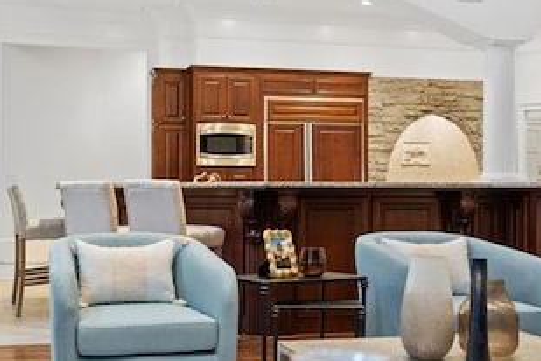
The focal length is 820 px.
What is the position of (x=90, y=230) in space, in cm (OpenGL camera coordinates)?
(-121, -33, -548)

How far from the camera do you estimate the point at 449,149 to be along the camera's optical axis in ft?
33.3

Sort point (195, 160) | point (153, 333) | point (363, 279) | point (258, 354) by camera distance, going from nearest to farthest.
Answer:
1. point (153, 333)
2. point (363, 279)
3. point (258, 354)
4. point (195, 160)

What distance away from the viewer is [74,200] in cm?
550

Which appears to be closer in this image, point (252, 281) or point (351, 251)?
point (252, 281)

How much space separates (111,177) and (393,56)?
3.83 metres

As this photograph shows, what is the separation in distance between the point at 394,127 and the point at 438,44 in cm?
122

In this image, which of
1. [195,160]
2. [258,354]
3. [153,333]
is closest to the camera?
[153,333]

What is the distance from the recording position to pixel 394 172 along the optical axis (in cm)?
993

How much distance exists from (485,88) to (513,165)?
631 mm

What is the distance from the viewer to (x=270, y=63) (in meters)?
9.58

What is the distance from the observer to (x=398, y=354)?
2.62 m

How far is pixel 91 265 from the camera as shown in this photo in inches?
141

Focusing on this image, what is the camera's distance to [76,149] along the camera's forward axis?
33.7ft

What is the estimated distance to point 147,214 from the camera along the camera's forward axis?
16.8 feet

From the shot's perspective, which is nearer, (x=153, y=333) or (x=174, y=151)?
(x=153, y=333)

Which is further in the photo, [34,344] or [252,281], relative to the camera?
[34,344]

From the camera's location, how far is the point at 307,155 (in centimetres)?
960

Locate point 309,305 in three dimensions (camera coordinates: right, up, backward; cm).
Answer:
(17, -54, -355)

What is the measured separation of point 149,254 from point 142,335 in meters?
0.59

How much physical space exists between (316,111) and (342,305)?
6.24 m

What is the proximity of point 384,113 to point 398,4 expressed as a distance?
4167 millimetres

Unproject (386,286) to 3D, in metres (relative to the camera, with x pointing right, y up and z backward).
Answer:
(0.54, -0.50, -3.85)
